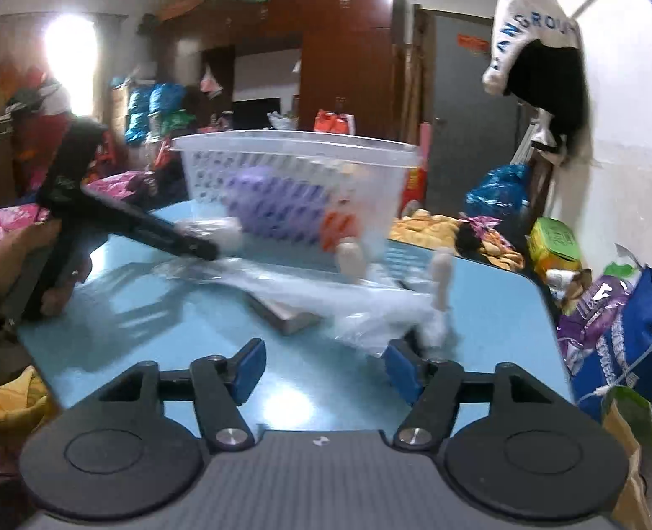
The z-distance from the camera to the surface at [279, 200] is 0.31 metres.
The surface at [124, 144] is at a depth of 2.60 metres.
The camera depth at the surface at [169, 39] is 2.39 metres.
